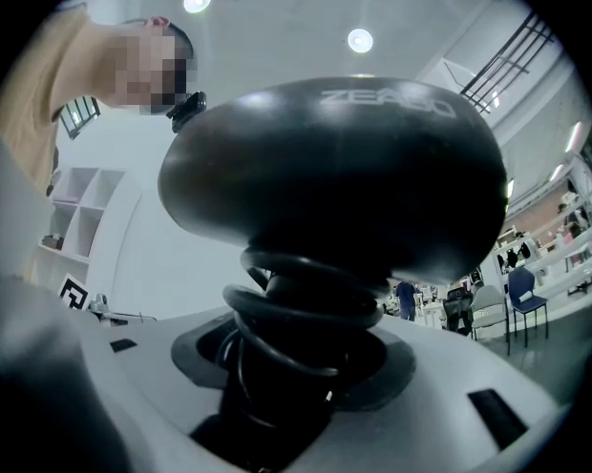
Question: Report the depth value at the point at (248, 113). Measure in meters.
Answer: That's 0.050 meters.

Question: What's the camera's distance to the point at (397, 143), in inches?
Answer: Roughly 1.5 inches.

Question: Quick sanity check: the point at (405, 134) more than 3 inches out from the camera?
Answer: no

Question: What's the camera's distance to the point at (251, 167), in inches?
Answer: Looks like 2.1 inches.

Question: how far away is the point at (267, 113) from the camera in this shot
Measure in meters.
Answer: Around 0.048 meters.

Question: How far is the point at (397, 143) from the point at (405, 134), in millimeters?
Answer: Around 5 millimeters.

